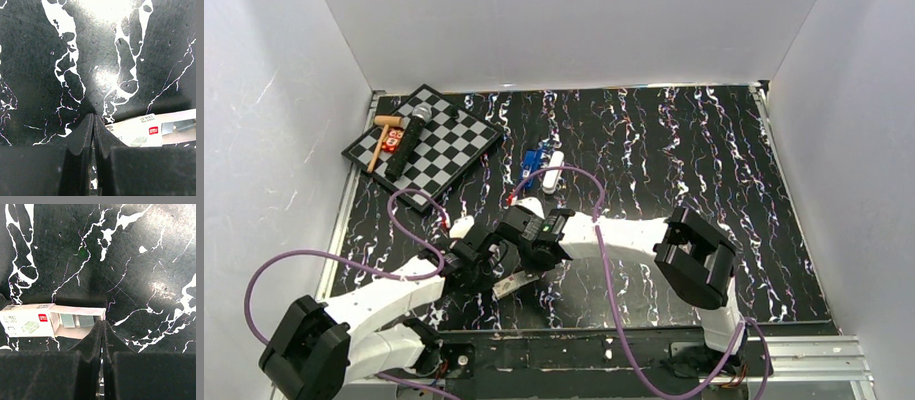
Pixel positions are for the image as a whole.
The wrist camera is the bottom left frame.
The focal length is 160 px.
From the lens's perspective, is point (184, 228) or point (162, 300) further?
point (162, 300)

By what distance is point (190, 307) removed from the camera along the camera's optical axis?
0.15m

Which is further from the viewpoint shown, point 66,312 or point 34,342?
point 34,342

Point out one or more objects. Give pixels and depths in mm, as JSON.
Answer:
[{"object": "box", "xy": [28, 320], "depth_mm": 155}]

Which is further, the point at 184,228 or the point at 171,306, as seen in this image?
the point at 171,306

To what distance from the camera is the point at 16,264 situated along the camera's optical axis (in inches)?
6.00

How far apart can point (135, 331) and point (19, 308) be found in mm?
119

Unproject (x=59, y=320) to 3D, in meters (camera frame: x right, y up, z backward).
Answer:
(-0.039, -0.019, -0.165)

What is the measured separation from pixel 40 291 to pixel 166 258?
0.12 meters

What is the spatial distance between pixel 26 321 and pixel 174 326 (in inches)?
5.82

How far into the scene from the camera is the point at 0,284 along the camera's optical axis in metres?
0.17

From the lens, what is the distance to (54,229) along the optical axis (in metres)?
0.13

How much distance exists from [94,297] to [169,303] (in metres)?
0.07

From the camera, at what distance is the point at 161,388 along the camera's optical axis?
1.14 inches

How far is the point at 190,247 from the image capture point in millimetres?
125

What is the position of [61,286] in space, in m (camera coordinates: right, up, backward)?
(-0.035, 0.015, -0.156)

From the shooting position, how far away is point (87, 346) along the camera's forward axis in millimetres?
87

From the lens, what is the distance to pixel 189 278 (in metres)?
0.14
